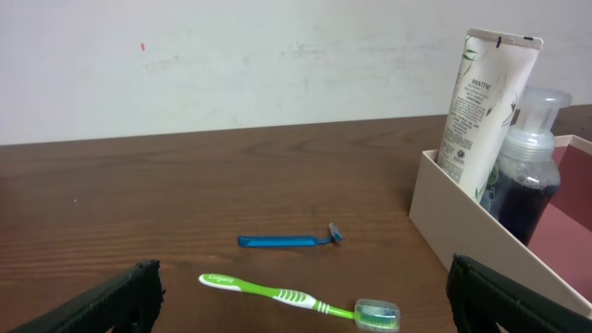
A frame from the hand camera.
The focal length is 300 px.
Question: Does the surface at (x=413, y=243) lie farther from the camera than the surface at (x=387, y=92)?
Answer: No.

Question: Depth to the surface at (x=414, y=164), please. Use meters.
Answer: 0.474

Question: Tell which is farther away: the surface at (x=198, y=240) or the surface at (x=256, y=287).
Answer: surface at (x=198, y=240)

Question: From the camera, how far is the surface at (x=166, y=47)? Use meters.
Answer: 0.516

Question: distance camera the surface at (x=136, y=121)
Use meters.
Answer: 0.579

